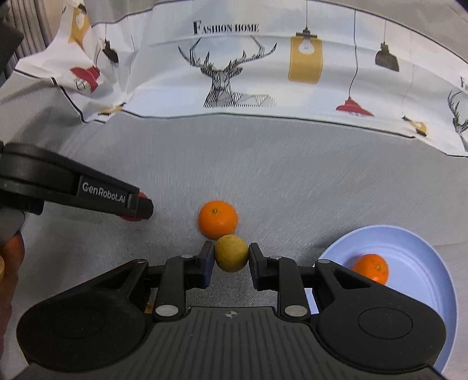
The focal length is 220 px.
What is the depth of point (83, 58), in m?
0.279
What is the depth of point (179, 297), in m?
0.065
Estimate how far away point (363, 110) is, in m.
0.338
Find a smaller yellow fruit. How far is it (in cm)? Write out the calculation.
Position in the image: (231, 250)
Edge pixels: (231, 234), (231, 272)
Size in pixels = 272 - 234 = 38 px
Physical size ~ 2.4 cm
Distance = focal length * physical size / size in pixels = 220 * 2.4 / 38 = 13.9 cm
